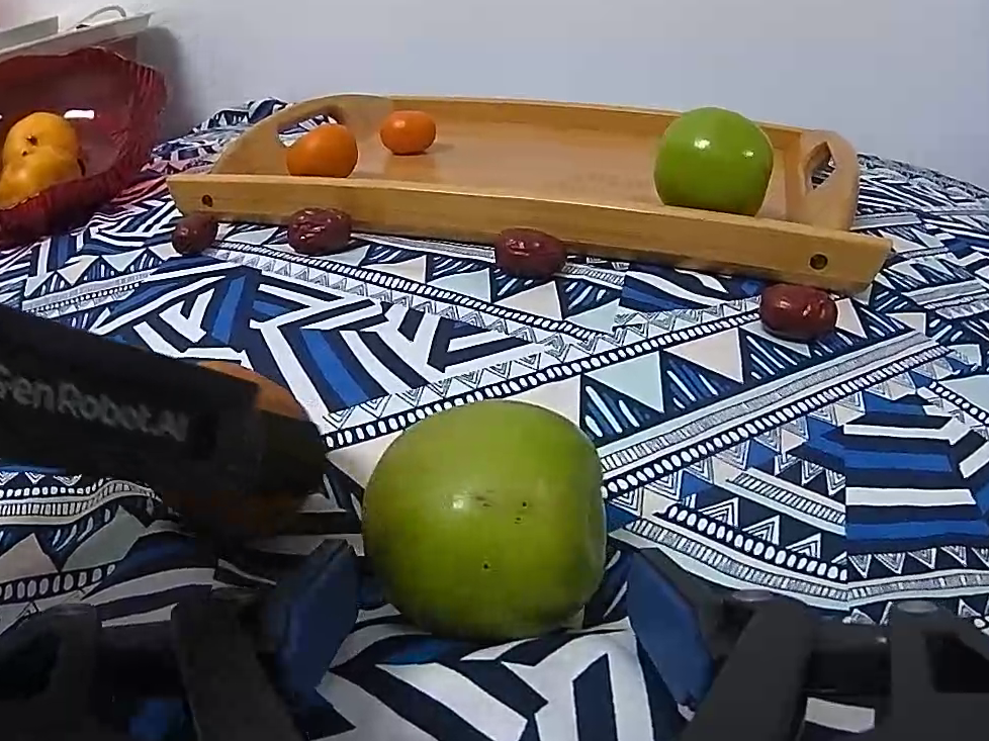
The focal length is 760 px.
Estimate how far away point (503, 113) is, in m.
0.563
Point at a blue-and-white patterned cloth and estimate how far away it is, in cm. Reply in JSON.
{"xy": [988, 448], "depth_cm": 22.2}
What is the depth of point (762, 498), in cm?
20.9
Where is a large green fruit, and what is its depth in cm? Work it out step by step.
Position in the image: (482, 507)
Endpoints: (363, 521), (604, 521)
Size in pixels = 604 - 363 = 241 px
Physical size: about 5.2 cm
Distance from the camera = focal length * physical size / size in pixels = 760 * 5.2 / 241 = 16.4 cm
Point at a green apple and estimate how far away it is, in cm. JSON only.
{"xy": [713, 161], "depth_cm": 31.9}
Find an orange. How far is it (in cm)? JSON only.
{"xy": [326, 152], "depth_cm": 39.4}
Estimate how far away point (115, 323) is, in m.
0.312
